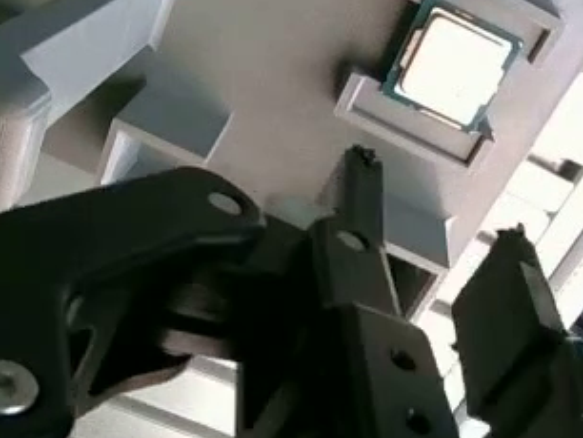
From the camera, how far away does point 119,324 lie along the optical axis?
0.328 ft

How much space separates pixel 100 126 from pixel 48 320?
0.231 metres

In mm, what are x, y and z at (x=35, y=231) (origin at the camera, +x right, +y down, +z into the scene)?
(-30, 2, 93)

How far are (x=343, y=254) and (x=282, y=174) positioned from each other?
191mm

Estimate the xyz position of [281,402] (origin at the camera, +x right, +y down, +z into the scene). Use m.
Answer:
(-0.001, 0.025, 0.100)

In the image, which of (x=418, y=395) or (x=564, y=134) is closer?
(x=418, y=395)

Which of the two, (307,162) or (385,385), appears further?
(307,162)

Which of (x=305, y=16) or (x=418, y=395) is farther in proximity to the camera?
(x=305, y=16)

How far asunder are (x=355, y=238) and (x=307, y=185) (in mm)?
185

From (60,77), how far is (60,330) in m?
0.126

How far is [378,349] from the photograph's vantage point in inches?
3.47

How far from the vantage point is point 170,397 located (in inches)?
14.50

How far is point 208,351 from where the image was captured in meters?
0.113

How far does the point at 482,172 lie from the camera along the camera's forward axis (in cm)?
28.8

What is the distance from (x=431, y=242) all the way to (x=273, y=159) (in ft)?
0.229

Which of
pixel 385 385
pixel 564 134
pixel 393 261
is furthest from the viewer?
pixel 393 261

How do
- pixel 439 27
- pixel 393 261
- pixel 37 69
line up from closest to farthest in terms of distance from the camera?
pixel 37 69, pixel 439 27, pixel 393 261

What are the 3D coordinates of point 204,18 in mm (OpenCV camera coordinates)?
(-30, -70, 276)

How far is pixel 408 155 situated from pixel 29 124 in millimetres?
165

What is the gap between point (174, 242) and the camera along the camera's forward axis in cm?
10.1

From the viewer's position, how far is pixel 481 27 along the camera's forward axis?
0.252 meters

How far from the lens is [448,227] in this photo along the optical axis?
0.300 meters

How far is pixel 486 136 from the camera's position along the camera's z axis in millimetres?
272
